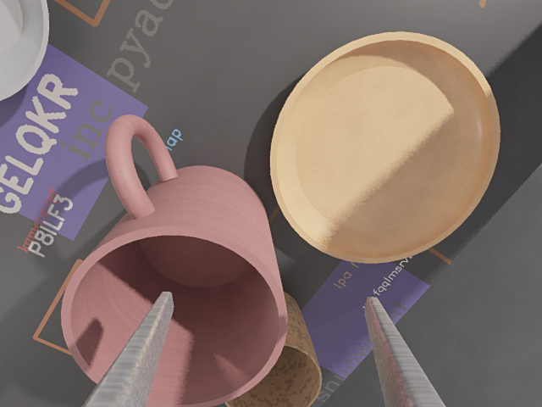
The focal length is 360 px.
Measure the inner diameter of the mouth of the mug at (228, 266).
about 84 millimetres
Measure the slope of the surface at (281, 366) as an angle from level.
about 86 deg
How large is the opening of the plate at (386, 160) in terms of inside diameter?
about 132 millimetres
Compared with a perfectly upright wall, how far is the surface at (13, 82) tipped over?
about 37 deg
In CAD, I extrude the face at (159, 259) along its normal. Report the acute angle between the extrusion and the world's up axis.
about 0 deg
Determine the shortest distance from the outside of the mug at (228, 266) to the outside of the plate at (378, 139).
about 10 millimetres
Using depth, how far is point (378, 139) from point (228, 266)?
about 128 millimetres
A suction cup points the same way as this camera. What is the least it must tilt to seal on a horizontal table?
about 20 deg
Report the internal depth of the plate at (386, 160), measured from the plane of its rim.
about 13 millimetres
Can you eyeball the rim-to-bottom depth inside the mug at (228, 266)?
about 93 millimetres
